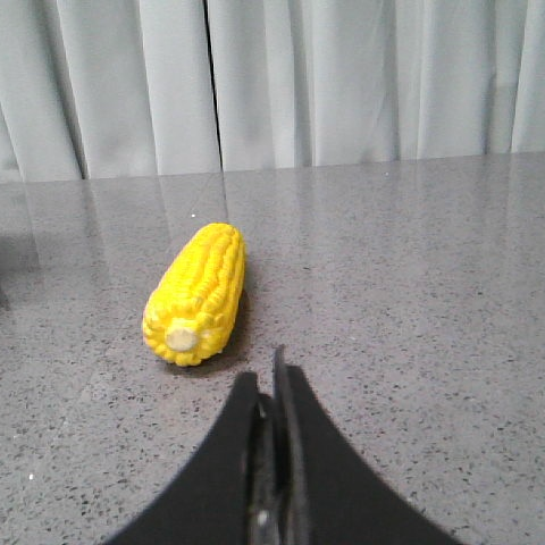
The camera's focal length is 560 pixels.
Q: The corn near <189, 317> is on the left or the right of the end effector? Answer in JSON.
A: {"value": "left"}
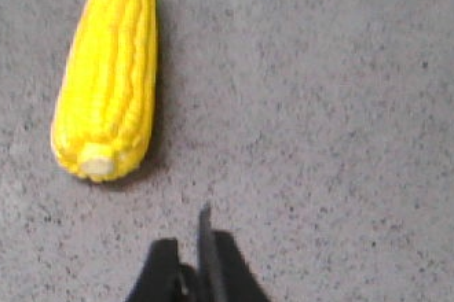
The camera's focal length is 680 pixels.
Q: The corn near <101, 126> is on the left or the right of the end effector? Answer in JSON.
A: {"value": "left"}
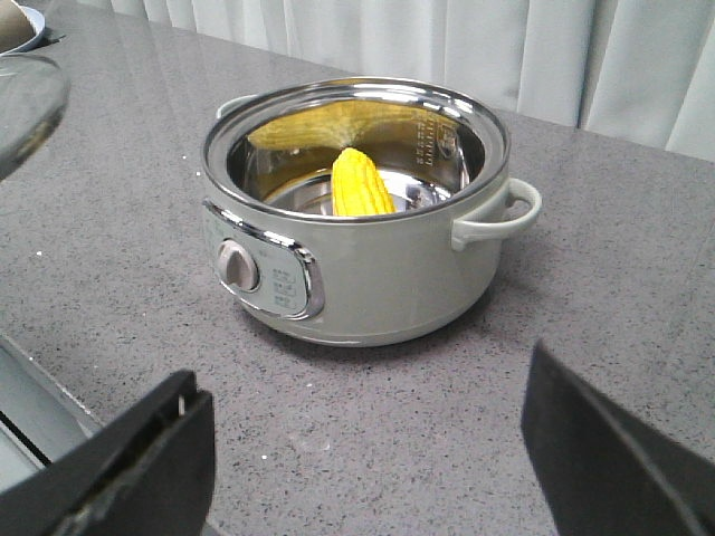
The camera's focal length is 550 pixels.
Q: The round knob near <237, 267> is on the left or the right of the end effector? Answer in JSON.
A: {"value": "left"}
